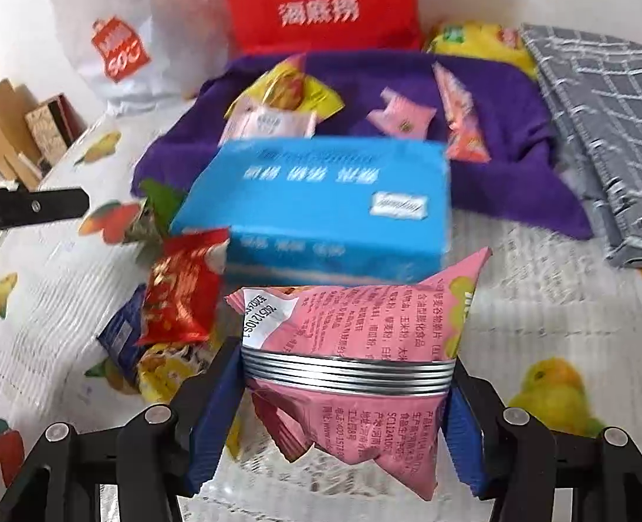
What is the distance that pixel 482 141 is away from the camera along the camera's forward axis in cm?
26.6

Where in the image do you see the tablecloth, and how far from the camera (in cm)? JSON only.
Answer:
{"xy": [593, 322], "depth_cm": 17.1}

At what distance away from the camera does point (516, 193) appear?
0.213 metres

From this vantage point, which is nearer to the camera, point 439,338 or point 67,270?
point 439,338

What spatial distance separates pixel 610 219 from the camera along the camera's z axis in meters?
0.193

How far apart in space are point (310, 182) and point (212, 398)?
13.6cm

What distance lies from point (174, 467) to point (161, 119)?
45.8cm

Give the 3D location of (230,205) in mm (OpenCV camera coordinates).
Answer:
(-50, -30, 195)

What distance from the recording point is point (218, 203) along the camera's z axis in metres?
0.198

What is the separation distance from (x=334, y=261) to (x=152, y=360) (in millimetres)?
100

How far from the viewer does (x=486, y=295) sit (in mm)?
199

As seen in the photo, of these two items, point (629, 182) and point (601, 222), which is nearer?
point (629, 182)

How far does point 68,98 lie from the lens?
0.644 metres

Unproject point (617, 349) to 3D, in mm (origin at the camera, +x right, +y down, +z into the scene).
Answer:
(174, 54, 156)

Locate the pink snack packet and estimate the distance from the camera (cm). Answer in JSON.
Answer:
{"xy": [364, 322], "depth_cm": 9.7}

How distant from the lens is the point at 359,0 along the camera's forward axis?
316mm

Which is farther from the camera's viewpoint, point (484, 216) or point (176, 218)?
point (484, 216)

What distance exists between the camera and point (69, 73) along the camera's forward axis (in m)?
0.581

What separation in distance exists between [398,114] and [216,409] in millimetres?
267
